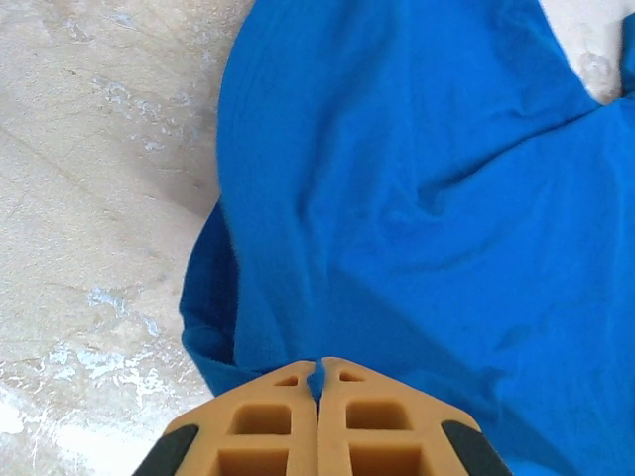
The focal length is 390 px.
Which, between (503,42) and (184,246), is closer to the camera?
(184,246)

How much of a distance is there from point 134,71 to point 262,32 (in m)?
0.074

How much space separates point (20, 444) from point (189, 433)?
6.64 inches

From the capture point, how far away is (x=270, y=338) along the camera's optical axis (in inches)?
8.01

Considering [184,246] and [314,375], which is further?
[184,246]

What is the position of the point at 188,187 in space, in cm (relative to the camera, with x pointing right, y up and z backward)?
(-6.7, 2.5, -20.5)

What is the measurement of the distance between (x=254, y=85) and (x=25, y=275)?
0.484ft

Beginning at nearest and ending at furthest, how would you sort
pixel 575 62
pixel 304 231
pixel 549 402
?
pixel 304 231 < pixel 549 402 < pixel 575 62

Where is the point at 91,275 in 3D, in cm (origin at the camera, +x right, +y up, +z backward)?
(-10.7, -1.9, -18.4)

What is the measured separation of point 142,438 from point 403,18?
0.293 meters

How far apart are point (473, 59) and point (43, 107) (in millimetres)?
285

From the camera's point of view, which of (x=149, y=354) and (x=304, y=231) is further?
(x=304, y=231)

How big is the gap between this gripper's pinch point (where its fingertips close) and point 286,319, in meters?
0.124

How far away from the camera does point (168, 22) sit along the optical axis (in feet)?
0.659

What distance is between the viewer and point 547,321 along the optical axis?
0.330 m

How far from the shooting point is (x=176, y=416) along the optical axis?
201 millimetres

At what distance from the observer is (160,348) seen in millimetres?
198

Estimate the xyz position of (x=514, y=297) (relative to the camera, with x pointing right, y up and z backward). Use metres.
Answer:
(0.164, -0.050, -0.313)

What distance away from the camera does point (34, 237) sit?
174 millimetres

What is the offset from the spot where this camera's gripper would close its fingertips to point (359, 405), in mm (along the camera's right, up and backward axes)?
(8, 3, 23)

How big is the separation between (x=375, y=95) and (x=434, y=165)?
71mm

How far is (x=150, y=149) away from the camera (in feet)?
0.645

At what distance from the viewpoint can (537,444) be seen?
12.50 inches

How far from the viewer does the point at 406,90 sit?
0.842ft

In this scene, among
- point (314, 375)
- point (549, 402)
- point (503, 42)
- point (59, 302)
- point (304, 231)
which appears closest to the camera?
point (314, 375)

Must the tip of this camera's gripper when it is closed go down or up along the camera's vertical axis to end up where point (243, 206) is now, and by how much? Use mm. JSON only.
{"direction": "up", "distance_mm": 50}

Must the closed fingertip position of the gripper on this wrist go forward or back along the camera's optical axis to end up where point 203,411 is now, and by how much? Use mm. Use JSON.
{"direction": "back", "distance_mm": 26}
